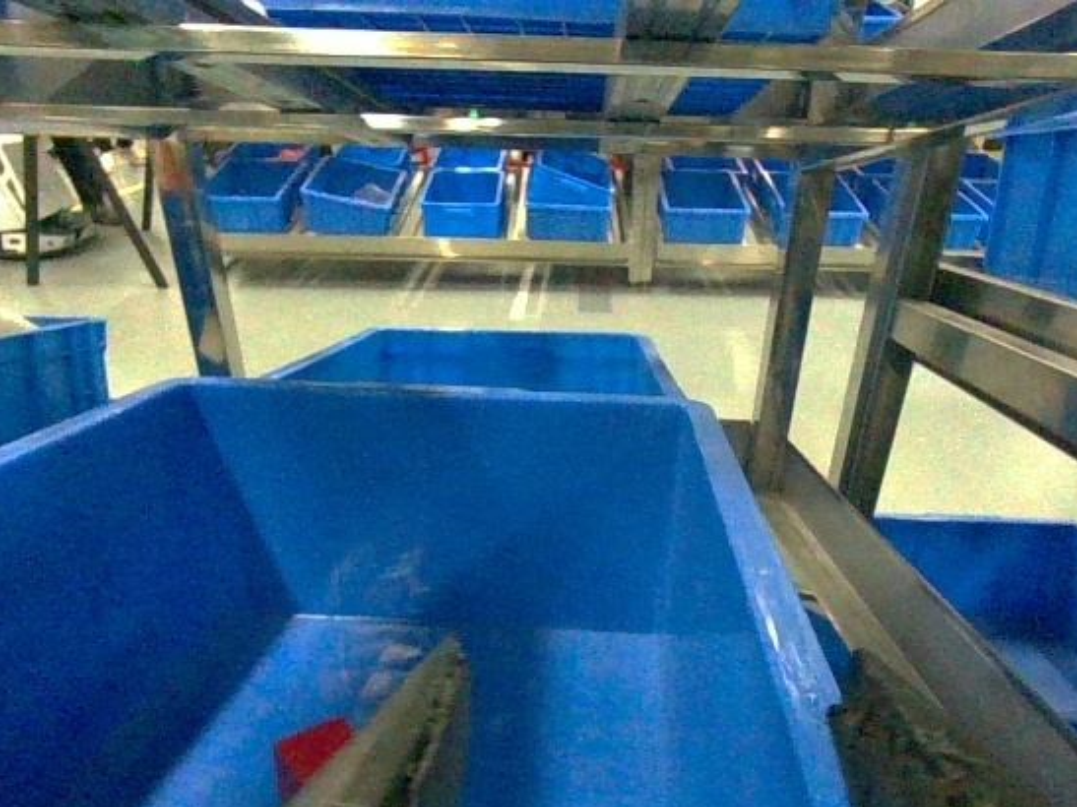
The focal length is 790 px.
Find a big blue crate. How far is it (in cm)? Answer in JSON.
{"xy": [2, 388], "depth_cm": 78.9}
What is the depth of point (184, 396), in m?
0.517
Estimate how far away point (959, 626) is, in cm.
53.5
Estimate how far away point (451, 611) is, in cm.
56.6
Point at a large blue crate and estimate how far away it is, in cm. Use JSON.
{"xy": [550, 363], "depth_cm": 94.8}
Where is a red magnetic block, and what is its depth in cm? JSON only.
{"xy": [304, 752], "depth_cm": 38.4}
